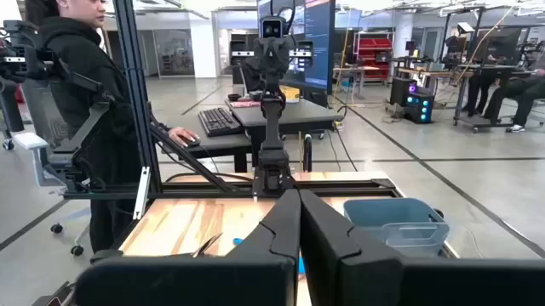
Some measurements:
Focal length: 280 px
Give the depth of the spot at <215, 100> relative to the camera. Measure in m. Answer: The camera sees the spot at <215, 100> at a depth of 4.31 m.
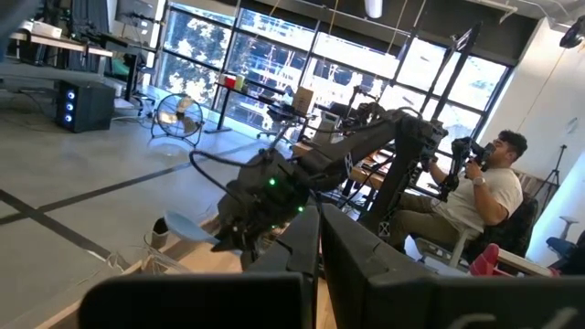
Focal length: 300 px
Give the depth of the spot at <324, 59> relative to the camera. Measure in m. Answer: The camera sees the spot at <324, 59> at a depth of 4.07 m.
